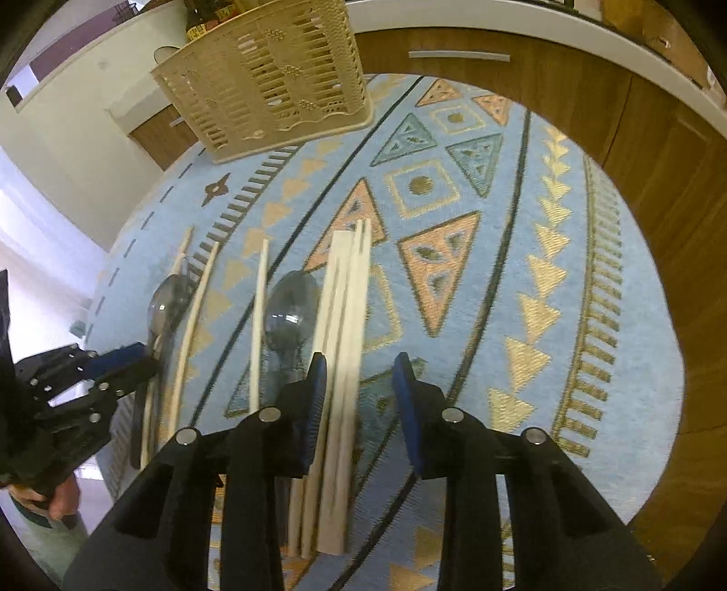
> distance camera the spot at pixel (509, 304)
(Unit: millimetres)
The depth of the spot at pixel (509, 304) is 139 mm.
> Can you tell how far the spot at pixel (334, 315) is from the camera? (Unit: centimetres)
From the lens, the spot at pixel (334, 315) is about 15.6 cm away.
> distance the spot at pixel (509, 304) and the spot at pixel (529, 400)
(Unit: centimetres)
The actual distance between the spot at pixel (509, 304) and the spot at pixel (529, 400) is close to 5.4 cm.
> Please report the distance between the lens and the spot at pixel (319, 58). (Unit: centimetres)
Seen from the camera, the spot at pixel (319, 58) lies at a depth of 16.1 cm.
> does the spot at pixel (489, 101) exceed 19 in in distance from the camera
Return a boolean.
false
